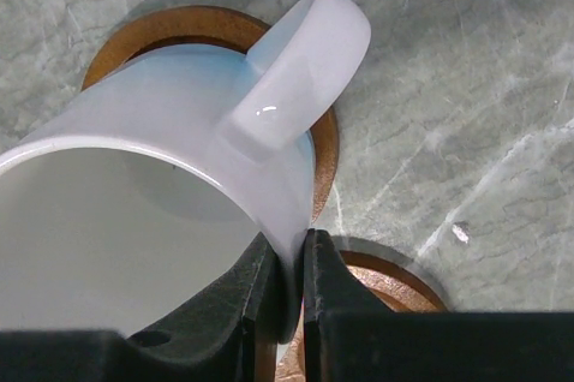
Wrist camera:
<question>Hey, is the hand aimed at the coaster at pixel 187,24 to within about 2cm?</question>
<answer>No.</answer>
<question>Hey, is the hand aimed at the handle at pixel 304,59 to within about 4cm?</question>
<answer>No.</answer>
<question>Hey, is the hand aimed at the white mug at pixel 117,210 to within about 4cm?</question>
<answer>No.</answer>
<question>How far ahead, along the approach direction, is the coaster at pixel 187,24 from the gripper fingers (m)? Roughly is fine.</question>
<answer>0.09m.</answer>
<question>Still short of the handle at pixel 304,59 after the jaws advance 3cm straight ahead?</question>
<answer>No.</answer>
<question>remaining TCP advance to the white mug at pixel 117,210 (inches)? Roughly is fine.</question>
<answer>1in.</answer>
